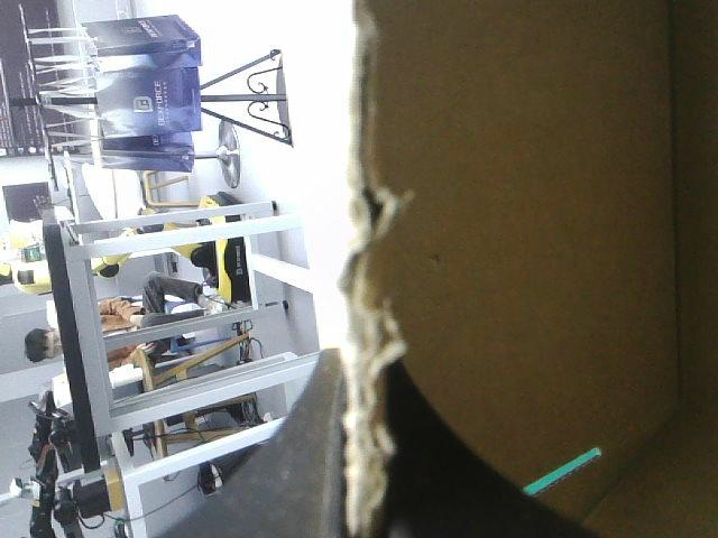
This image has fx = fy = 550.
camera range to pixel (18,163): 151.4 in.
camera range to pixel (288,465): 2.9 in.
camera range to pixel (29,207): 150.1 in.
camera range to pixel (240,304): 139.2 in.
